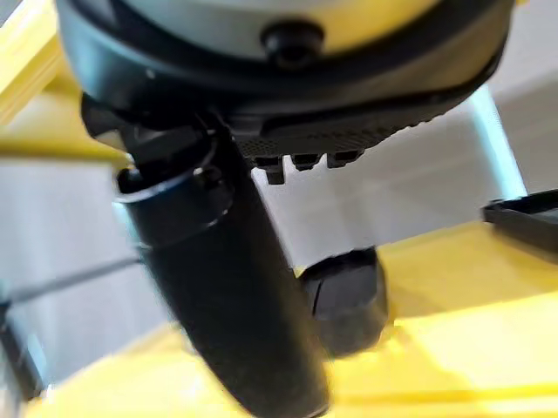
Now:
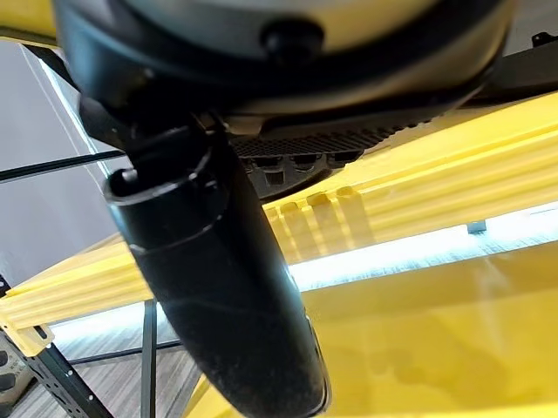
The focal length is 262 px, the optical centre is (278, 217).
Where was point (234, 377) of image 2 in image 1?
on the gripper
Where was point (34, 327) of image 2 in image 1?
out of view
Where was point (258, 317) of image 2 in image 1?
on the gripper
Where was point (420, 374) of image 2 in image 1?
out of view
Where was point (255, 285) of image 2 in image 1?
on the gripper
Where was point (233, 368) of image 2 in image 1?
on the gripper
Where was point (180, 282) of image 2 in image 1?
on the gripper
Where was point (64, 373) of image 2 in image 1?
out of view
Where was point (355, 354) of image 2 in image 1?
out of view
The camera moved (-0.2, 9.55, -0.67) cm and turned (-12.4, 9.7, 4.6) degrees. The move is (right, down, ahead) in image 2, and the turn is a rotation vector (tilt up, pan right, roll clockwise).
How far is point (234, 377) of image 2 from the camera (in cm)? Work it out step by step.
Match in image 1: it moves with the camera, so can't triangulate
Estimated depth ≈ 8.2 cm
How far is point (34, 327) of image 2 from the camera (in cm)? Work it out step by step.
Match in image 1: out of view, so can't triangulate
Estimated depth ≈ 37.0 cm
